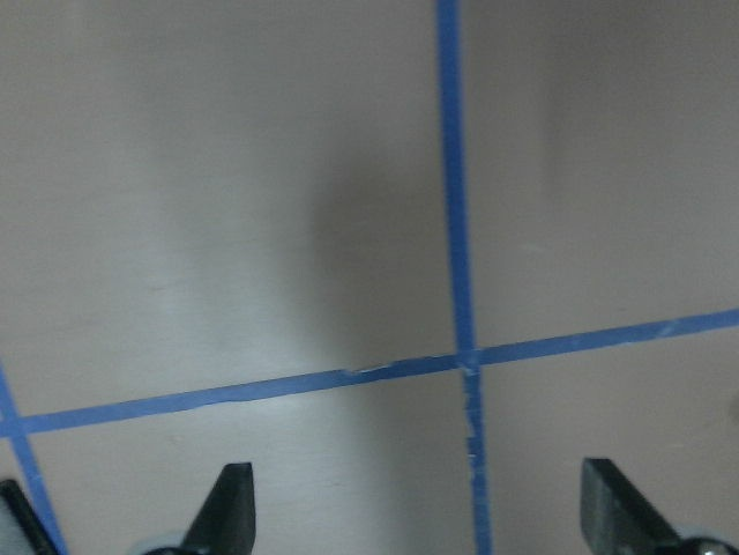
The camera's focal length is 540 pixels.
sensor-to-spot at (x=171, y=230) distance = 25.5 centimetres
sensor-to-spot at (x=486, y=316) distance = 27.3 centimetres
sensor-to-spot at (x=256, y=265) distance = 26.1 centimetres
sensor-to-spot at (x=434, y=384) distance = 28.3 centimetres
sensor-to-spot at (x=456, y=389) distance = 28.4 centimetres
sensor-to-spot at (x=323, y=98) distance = 24.0 centimetres
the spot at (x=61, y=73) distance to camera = 23.3 centimetres
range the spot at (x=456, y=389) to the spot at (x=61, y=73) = 23.9 centimetres
